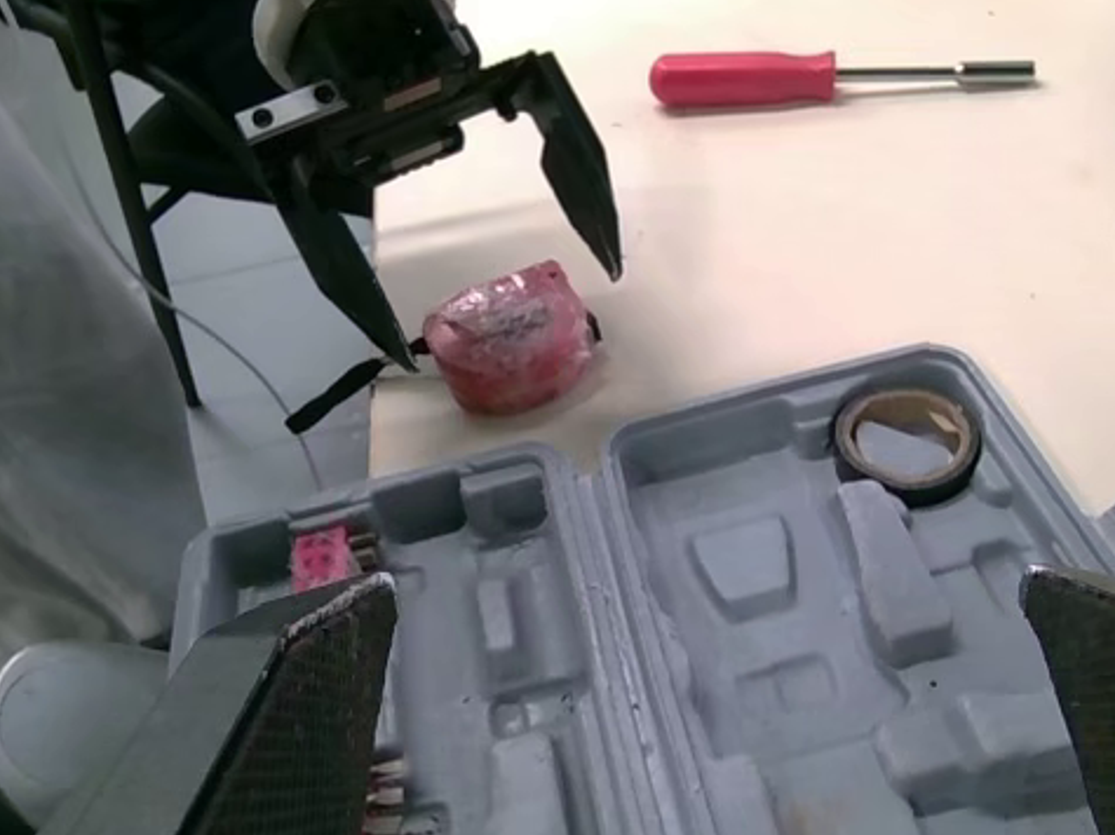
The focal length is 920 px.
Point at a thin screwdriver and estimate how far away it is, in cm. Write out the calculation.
Location: (684, 78)
Edge pixels: (651, 79), (1034, 79)
Size in pixels = 1034 - 651 = 383 px
Real size ≈ 18.4 cm
Distance = focal length × real size / size in pixels = 920 × 18.4 / 383 = 44.2 cm
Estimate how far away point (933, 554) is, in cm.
26.5
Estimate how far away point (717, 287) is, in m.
0.365
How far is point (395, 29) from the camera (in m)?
0.271
